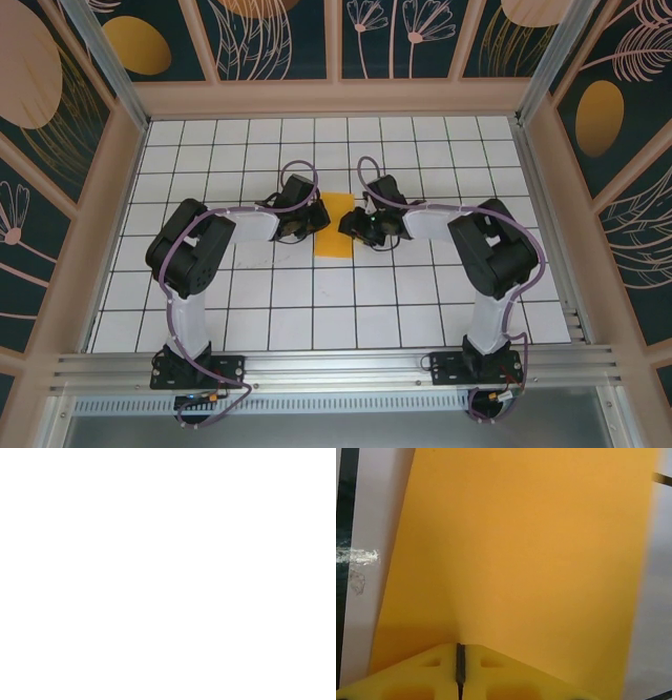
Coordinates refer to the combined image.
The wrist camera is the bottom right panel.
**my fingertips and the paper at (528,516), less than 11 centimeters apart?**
yes

